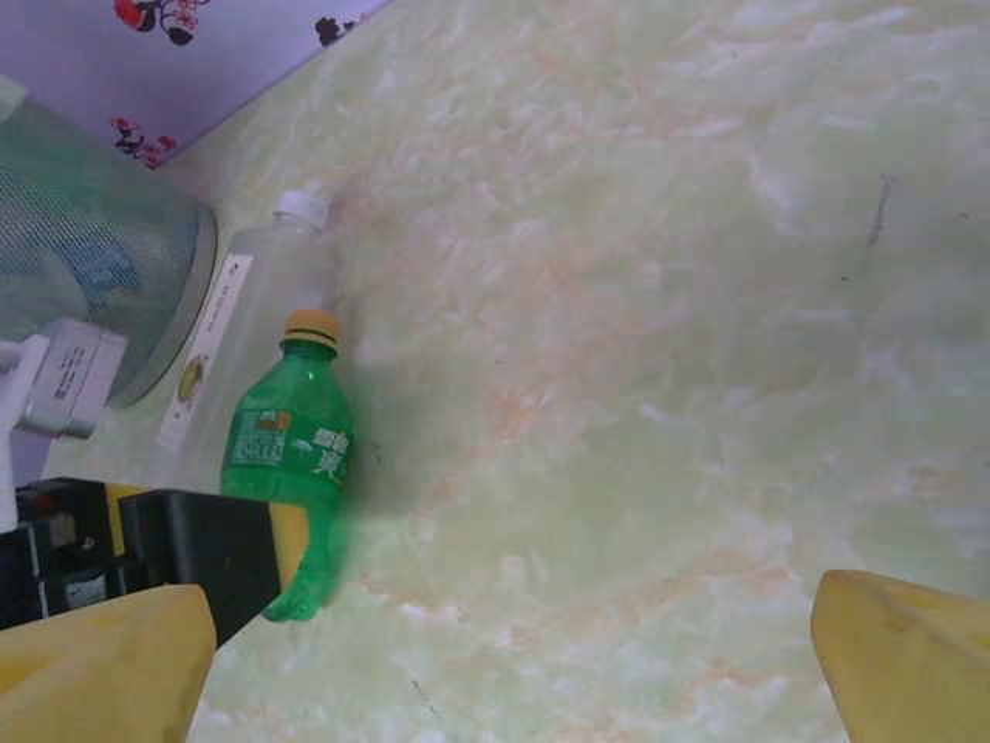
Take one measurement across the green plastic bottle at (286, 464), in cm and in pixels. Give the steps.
True size ≈ 6.0 cm
Opposite edges: (224, 458), (347, 470)
Size in pixels = √((347 − 224)² + (470 − 458)²) = 124 px
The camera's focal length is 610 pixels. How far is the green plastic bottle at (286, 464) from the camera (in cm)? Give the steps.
Depth = focal length × true size / size in pixels = 610 × 6.0 / 124 = 29.5 cm
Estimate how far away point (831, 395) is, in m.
0.20
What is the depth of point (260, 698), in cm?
32.0
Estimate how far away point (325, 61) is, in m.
0.52
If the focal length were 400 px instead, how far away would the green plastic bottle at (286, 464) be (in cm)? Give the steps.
Depth = focal length × true size / size in pixels = 400 × 6.0 / 124 = 19.4 cm
